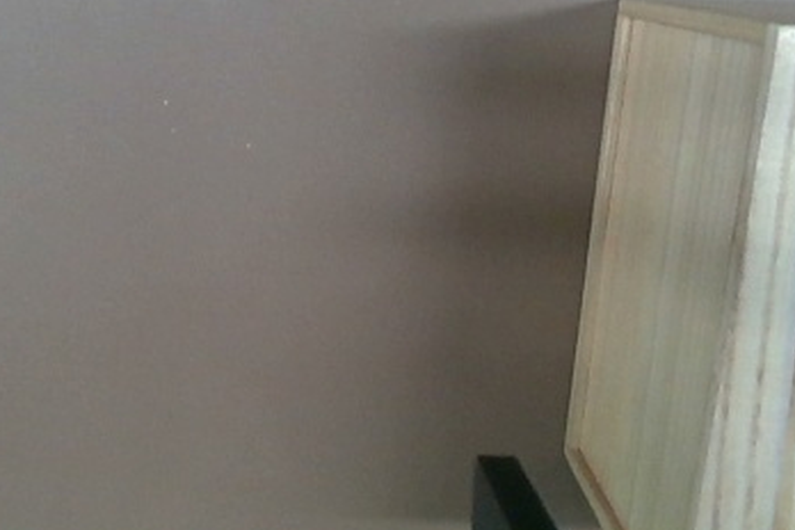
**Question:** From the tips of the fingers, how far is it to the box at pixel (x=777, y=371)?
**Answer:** About 376 millimeters.

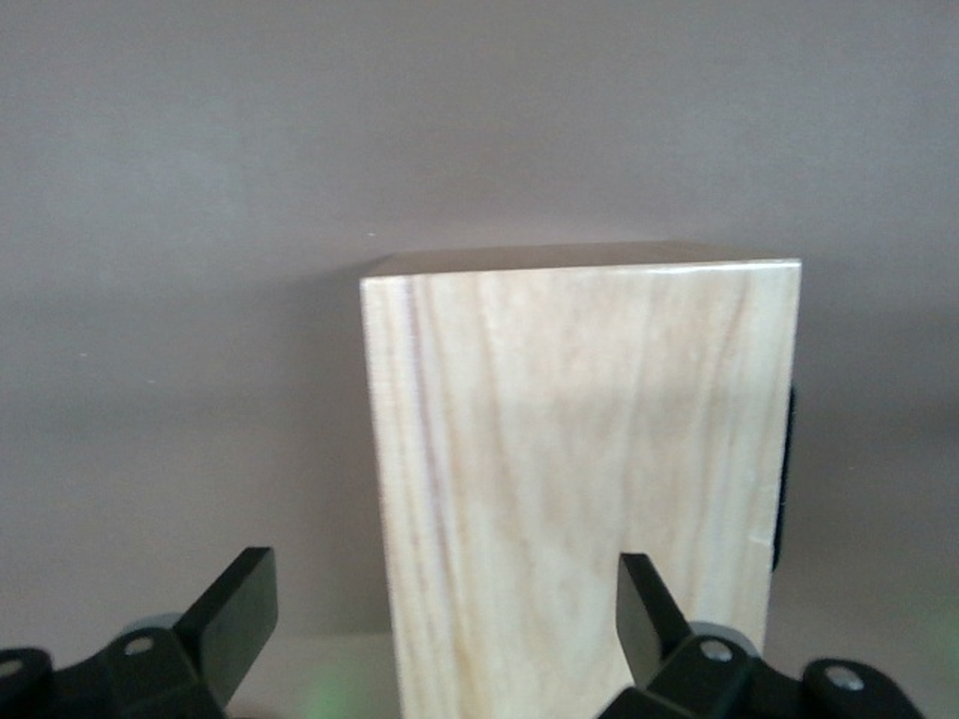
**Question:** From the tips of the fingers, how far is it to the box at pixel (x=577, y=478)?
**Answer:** About 217 millimeters.

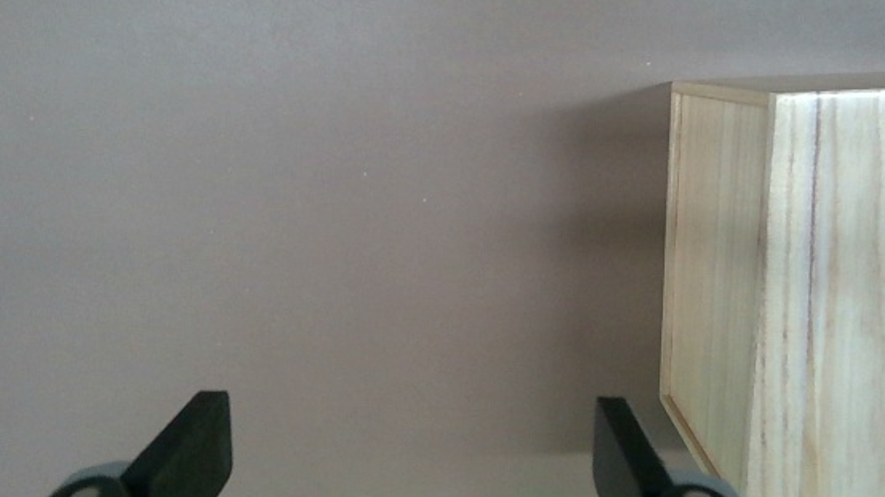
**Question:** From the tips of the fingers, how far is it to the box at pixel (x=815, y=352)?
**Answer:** About 390 millimeters.

